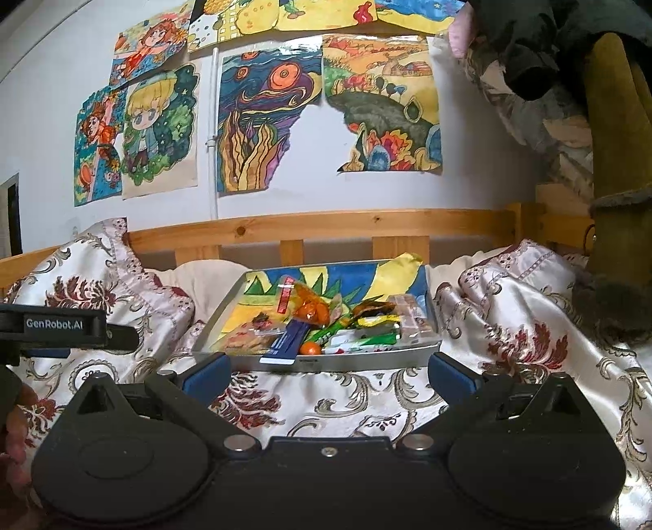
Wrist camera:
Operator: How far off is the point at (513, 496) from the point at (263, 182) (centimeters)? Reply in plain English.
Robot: As the crow flies, the point at (263, 182) to the point at (513, 496) is 69.5 cm.
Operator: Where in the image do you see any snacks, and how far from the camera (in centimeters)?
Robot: (326, 322), 43.9 cm
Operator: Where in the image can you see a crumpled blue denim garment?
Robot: I don't see the crumpled blue denim garment anywhere in the frame.
